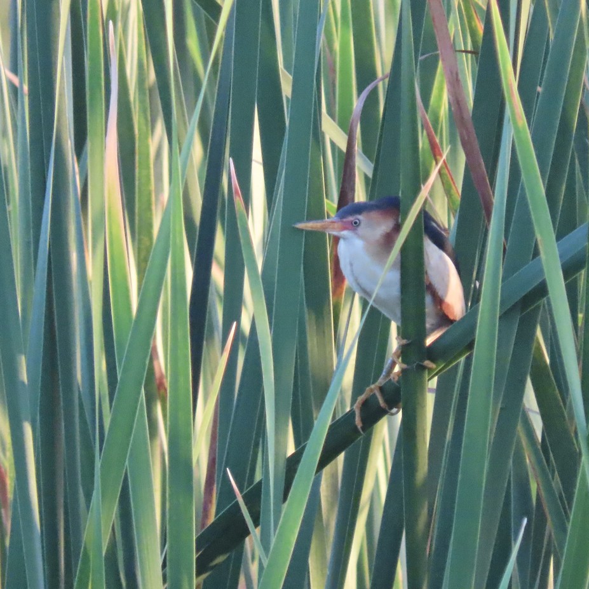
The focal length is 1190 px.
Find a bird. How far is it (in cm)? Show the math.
Position in the image: (370, 262)
Edges: (363, 203), (427, 363)
Span in the image = √((427 − 363)² + (363 − 203)²) = 172 px
Physical span ≈ 16.0 cm
Depth = focal length × physical span ÷ span in the image = 1190 × 16.0 ÷ 172 = 110.7 cm
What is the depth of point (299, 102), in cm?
81.9
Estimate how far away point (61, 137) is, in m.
0.87
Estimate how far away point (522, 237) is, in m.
0.84
